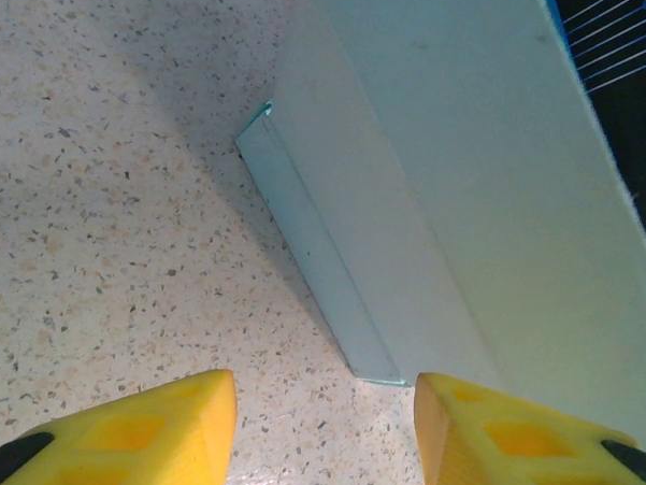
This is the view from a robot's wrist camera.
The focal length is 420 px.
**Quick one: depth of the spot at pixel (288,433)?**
Around 207 millimetres

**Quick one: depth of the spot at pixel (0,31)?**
Around 169 millimetres

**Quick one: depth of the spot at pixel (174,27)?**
Around 218 millimetres

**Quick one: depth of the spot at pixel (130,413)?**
Around 71 millimetres

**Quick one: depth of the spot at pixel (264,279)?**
Around 218 millimetres

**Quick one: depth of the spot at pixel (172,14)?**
Around 219 millimetres

